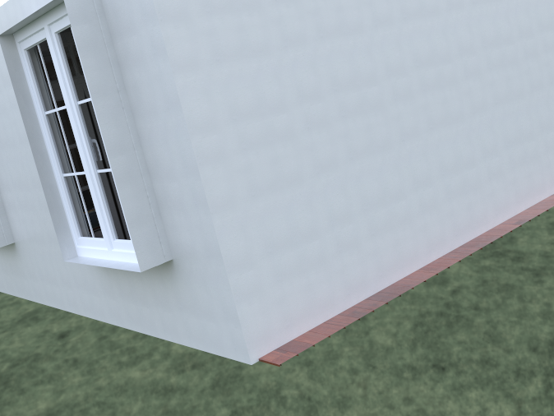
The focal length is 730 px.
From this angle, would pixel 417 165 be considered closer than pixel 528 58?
Yes

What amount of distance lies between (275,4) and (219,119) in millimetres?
973

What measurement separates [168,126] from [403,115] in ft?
6.58

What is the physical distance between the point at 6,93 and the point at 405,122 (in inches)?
155

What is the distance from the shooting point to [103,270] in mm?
6505

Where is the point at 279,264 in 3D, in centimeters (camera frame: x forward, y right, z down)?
(506, 2, 38)

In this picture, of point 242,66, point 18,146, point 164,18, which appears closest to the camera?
point 164,18

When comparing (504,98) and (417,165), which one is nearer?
(417,165)

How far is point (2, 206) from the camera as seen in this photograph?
27.2 ft

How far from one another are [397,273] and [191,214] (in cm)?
177

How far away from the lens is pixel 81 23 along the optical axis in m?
4.95

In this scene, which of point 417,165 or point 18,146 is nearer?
point 417,165

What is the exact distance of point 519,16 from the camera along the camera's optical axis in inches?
266

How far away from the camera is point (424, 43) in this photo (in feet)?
19.5

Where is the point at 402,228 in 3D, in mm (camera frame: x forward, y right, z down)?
(5772, 994, 160)

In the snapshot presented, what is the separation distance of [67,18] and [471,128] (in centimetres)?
346

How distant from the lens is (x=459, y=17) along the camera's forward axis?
622 centimetres

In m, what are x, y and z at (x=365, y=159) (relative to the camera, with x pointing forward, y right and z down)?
(5.54, 0.68, -0.37)

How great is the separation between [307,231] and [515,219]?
2.34 meters

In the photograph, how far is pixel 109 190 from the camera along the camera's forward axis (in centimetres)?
746

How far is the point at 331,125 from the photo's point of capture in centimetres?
535

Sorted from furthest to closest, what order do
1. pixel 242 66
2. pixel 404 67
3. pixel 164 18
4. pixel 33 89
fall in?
pixel 33 89 > pixel 404 67 > pixel 242 66 > pixel 164 18

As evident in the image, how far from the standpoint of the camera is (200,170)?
470 centimetres
